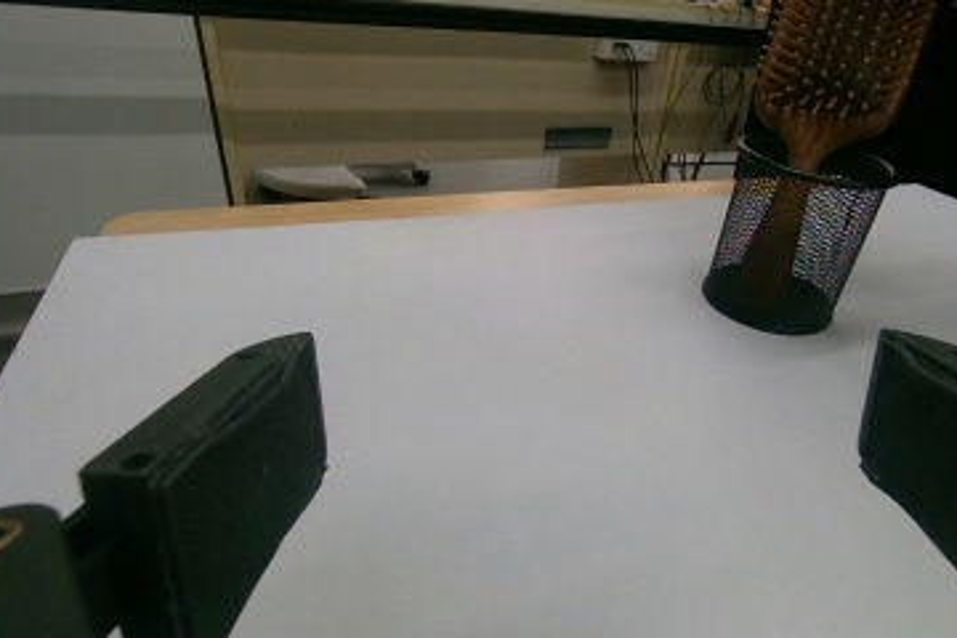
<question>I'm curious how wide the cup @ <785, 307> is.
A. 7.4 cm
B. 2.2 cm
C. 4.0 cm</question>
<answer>A</answer>
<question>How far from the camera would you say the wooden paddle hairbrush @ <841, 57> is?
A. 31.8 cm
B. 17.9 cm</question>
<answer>A</answer>
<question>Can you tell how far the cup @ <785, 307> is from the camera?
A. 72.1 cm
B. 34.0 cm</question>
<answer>B</answer>
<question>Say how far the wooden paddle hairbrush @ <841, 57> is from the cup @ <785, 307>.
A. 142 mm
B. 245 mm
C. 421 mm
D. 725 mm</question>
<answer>A</answer>
